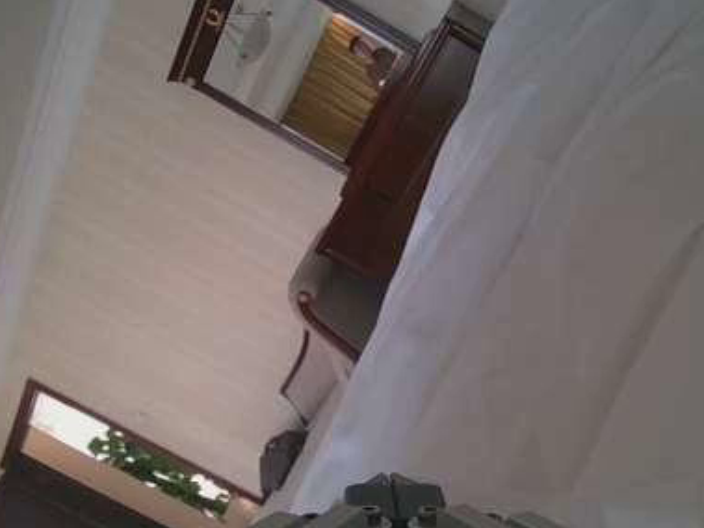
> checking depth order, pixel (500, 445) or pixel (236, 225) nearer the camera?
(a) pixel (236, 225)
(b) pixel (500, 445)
b
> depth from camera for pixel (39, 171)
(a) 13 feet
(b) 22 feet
a
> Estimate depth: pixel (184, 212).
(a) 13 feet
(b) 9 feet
a
